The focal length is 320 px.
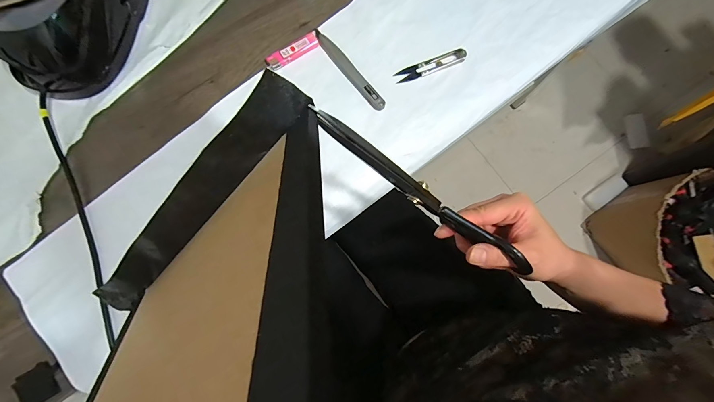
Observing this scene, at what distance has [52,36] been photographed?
0.391 m

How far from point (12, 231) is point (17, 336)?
0.435ft

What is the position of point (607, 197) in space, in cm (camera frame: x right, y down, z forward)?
(87.7, -1.3, 112.2)

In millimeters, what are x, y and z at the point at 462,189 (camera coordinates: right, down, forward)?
(389, -41, 1177)

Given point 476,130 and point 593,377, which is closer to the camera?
point 593,377

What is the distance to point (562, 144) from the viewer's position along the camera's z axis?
1169 millimetres

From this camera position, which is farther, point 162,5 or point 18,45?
point 162,5

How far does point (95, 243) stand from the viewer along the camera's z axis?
401mm

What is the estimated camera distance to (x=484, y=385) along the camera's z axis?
261mm

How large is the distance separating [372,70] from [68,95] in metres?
0.423

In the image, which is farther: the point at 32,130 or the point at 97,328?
the point at 32,130

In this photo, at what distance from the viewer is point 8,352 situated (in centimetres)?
38.8

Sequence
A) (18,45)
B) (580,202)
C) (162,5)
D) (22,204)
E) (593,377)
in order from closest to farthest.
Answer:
(593,377) → (18,45) → (22,204) → (162,5) → (580,202)

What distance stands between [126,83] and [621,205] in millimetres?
1386

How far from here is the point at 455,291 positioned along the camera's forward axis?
470mm

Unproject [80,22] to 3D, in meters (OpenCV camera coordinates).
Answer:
(-0.365, -0.236, 0.421)

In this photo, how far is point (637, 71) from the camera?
48.01 inches

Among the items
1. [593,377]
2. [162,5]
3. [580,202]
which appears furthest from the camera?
[580,202]

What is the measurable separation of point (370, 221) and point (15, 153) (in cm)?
50.1

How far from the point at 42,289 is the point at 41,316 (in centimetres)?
3.2

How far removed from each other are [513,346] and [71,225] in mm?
521

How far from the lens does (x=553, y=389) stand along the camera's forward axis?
228mm

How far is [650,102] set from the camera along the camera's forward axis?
119.2cm
